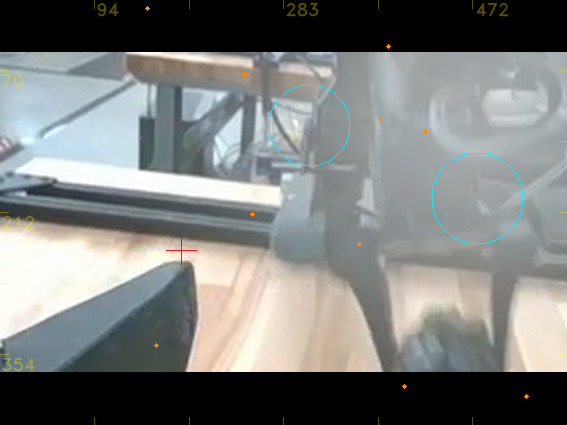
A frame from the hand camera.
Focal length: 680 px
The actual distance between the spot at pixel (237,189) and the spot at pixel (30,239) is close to 24.2 centimeters.
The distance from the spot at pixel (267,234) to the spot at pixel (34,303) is 23.4 centimeters.
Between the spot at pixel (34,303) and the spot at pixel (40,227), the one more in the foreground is the spot at pixel (34,303).
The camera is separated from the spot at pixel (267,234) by 73.7 centimeters.
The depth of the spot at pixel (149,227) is 75.3 centimeters.
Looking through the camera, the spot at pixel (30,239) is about 72.4 centimeters away.
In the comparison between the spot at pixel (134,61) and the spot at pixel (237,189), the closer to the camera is the spot at pixel (237,189).
